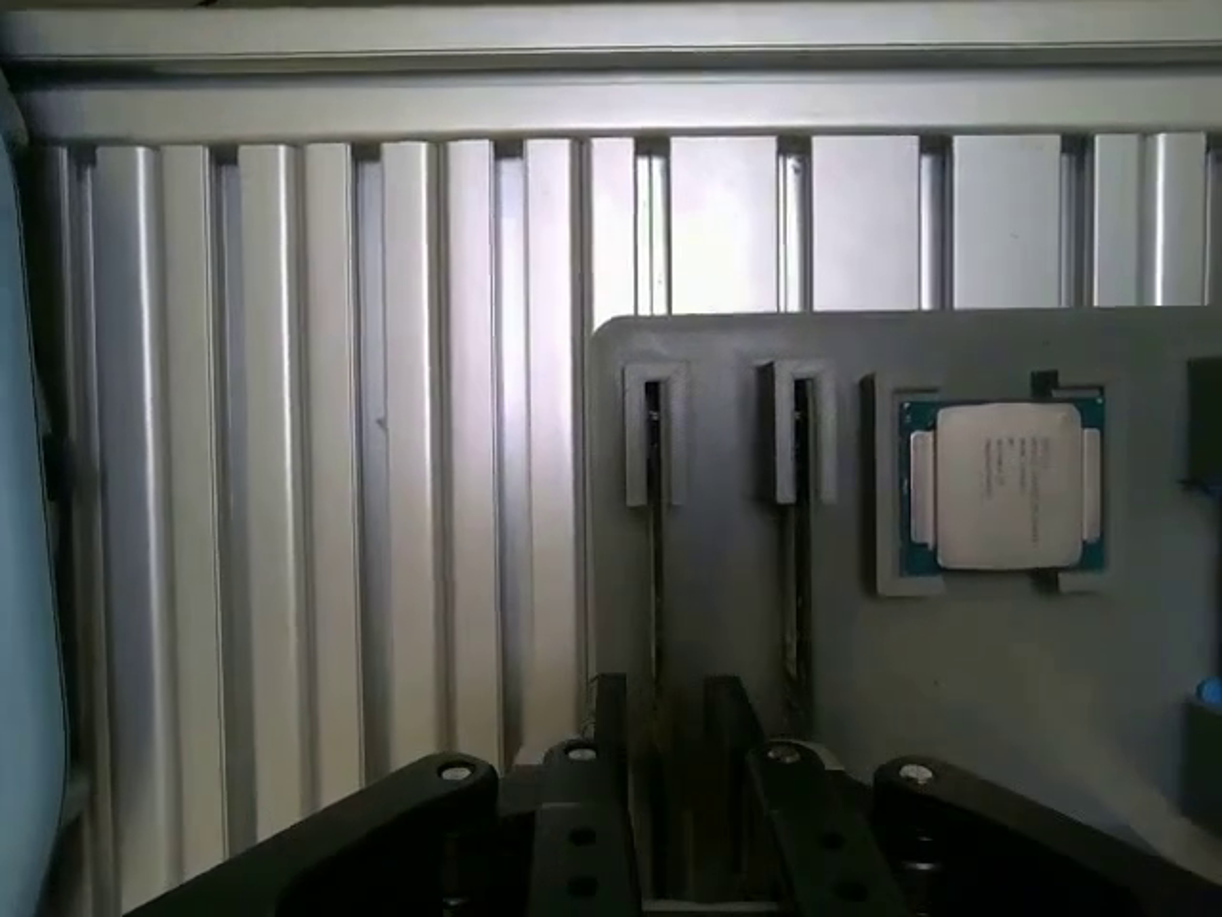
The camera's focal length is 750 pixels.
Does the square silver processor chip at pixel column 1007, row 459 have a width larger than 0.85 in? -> Yes.
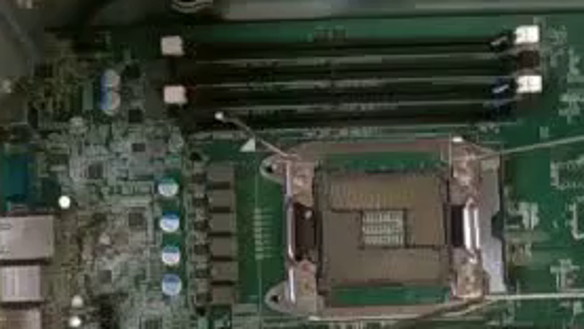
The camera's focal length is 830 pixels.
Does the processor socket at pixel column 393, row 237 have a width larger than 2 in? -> Yes.
